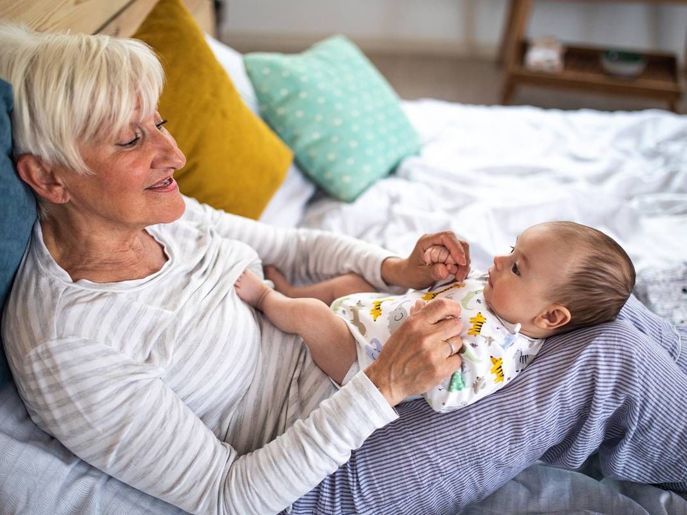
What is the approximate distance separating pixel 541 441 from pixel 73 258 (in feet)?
2.75

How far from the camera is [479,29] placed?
393 centimetres

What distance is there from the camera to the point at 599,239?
110 cm

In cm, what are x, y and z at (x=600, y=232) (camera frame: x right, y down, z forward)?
(46, -4, 112)

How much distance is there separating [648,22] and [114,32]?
10.4ft

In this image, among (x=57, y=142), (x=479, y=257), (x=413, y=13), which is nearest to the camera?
(x=57, y=142)

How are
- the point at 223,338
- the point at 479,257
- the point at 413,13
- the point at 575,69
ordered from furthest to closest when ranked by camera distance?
the point at 413,13 > the point at 575,69 > the point at 479,257 > the point at 223,338

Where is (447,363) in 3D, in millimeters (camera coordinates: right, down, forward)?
(169, 171, 1030)

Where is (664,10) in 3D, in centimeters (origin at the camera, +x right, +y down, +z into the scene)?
(185, -142, 363)

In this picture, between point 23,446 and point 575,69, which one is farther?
point 575,69

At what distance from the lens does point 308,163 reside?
1913 millimetres

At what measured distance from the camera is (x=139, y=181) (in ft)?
3.45

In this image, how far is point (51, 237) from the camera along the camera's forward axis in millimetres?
1073

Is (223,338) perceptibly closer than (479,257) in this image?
Yes

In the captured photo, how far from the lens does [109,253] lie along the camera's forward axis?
1.09 meters

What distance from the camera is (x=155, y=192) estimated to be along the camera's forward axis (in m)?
1.08

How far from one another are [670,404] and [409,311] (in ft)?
1.53

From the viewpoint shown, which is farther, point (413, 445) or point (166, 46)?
point (166, 46)

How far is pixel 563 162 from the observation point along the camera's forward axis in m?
2.02

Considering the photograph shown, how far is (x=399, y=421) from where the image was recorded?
112 cm

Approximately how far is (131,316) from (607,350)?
2.55ft

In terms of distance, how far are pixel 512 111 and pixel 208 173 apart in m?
1.28

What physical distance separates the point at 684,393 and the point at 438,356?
435 mm
